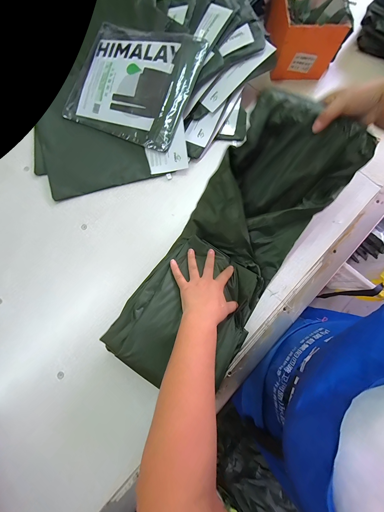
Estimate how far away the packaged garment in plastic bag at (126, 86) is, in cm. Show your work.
Edges: (188, 32), (142, 147)
Actual size ≈ 31.3 cm
Size in pixels = √((188 - 142)² + (147 - 32)²) = 124 px
Focal length ≈ 200 px
Distance = focal length · actual size / size in pixels = 200 · 31.3 / 124 = 50.5 cm
